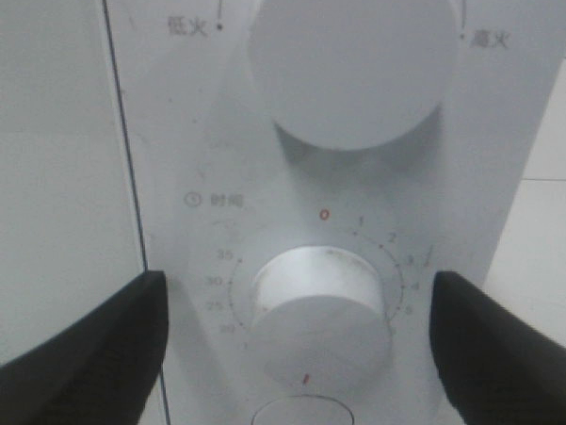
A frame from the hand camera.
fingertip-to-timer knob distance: 8mm
